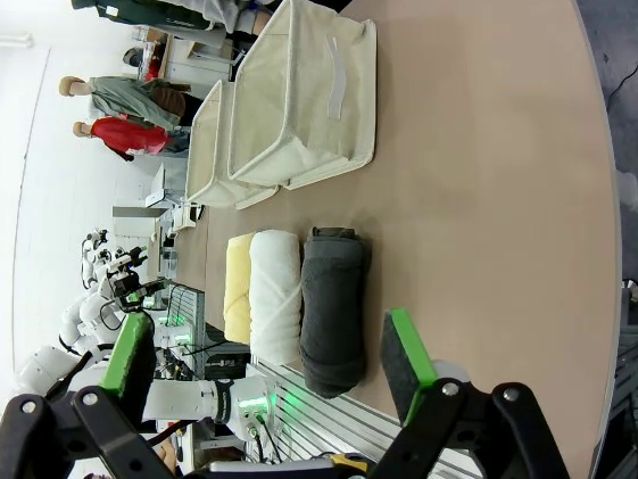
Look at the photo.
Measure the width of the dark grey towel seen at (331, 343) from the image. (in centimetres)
7.2 cm
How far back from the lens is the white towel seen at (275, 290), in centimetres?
64.0 cm
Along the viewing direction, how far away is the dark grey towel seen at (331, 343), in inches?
18.5 in
